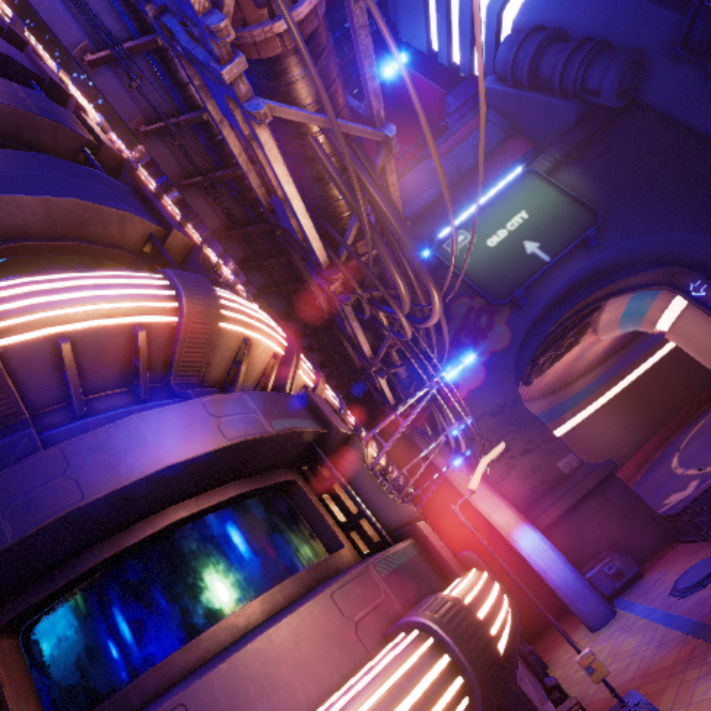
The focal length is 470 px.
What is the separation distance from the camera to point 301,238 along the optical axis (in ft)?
33.1

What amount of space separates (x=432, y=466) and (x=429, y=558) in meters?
21.4

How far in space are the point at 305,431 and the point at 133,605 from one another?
2.53 metres

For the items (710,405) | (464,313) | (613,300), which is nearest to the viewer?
(464,313)

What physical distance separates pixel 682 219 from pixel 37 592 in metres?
31.5

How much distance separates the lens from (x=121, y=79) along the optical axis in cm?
930

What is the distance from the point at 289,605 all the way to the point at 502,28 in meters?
41.1

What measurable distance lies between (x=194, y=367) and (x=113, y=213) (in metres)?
3.29

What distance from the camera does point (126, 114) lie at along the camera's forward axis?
31.7 feet

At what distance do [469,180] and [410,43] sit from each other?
61.7 feet

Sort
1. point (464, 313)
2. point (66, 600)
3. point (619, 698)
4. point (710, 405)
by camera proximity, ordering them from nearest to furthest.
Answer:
point (66, 600), point (619, 698), point (464, 313), point (710, 405)

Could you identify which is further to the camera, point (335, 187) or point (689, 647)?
point (689, 647)

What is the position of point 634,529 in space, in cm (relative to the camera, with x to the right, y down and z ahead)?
(1225, 776, 2069)

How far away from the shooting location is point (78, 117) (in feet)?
32.3

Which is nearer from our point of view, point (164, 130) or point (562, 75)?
point (164, 130)

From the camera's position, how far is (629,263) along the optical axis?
93.6ft

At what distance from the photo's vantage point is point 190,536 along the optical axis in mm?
4444

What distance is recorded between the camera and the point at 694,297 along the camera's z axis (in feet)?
96.2

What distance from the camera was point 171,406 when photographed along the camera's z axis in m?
4.65

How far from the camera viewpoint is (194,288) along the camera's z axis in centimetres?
552

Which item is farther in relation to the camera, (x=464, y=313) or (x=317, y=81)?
(x=464, y=313)

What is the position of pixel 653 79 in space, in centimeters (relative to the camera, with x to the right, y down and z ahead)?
(1669, -1538, 2875)

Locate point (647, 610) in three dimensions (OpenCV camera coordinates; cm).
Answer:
(946, 838, 1505)
